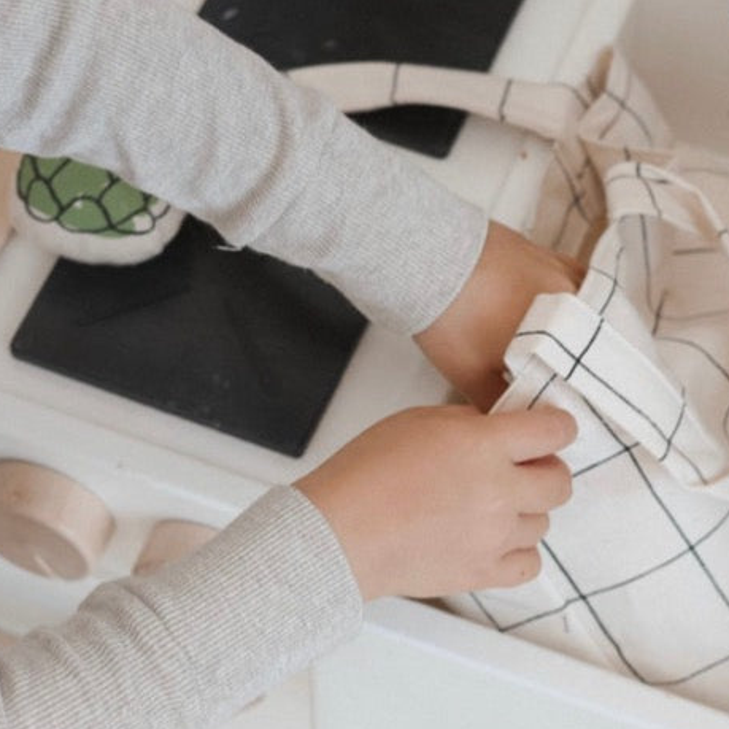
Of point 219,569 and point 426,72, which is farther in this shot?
point 426,72

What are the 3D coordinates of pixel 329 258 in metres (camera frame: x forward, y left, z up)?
(0.73, 0.01, 0.04)

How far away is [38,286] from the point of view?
802 millimetres

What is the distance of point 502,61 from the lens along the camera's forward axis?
2.83 ft

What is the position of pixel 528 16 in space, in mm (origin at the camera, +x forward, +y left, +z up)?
(878, -76, 162)

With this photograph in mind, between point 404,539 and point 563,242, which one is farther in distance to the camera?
point 563,242

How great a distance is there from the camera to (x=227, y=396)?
2.51 ft

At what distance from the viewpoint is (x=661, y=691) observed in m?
0.70

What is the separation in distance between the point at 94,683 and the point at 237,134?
21 centimetres

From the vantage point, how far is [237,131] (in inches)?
28.2

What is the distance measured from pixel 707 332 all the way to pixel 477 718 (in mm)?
191

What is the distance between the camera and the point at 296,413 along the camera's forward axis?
76 centimetres

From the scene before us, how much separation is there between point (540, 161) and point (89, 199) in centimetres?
20

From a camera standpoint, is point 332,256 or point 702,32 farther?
point 702,32

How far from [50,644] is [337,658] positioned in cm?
12

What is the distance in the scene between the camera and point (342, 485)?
676mm

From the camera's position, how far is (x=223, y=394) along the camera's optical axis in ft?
2.51

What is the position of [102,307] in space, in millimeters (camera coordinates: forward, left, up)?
(789, 110, 24)

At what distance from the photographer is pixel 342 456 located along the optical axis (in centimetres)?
69

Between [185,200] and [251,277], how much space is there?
65 mm

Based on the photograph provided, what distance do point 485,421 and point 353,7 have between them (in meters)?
0.26
